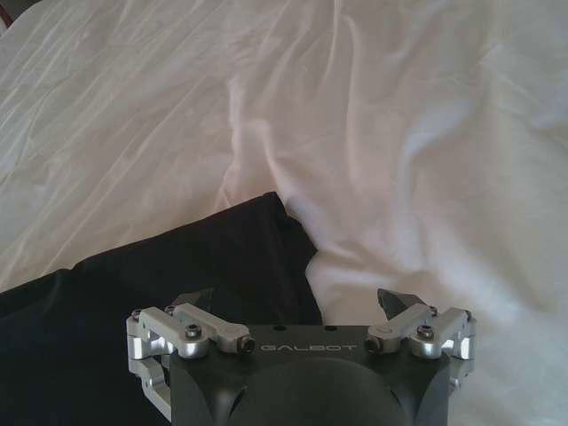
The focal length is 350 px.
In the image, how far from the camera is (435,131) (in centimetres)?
30.0

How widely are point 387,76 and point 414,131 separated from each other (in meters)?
0.087

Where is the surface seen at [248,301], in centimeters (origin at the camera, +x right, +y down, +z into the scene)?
(-2.4, 6.4, 26.6)

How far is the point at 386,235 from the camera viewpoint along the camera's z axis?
268 mm

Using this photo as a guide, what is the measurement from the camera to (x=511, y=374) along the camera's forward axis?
7.38 inches

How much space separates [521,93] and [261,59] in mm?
322

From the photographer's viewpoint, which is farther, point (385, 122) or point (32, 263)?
point (32, 263)

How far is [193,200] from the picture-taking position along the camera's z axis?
0.375 meters

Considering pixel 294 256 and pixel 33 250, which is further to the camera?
pixel 33 250

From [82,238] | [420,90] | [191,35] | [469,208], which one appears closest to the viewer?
[469,208]

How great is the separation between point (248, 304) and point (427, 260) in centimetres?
13.5

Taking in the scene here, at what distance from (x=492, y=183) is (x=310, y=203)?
0.143m

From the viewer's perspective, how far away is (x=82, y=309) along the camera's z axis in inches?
12.03

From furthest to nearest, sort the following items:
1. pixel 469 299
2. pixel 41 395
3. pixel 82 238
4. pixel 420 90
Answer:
pixel 82 238 > pixel 420 90 > pixel 41 395 > pixel 469 299

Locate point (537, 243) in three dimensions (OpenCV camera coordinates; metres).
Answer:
(0.160, 0.016, 0.214)

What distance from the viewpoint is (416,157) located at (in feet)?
0.963

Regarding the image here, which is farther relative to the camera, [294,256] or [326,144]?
[326,144]

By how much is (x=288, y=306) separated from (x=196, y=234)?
11.3 centimetres

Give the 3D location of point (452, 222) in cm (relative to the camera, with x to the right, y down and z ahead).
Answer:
(12.4, 0.4, 24.9)

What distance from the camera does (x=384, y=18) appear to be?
1.391ft

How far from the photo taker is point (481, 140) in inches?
10.84

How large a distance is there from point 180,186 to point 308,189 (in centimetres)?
15.7

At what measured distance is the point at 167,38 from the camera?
64.2 cm
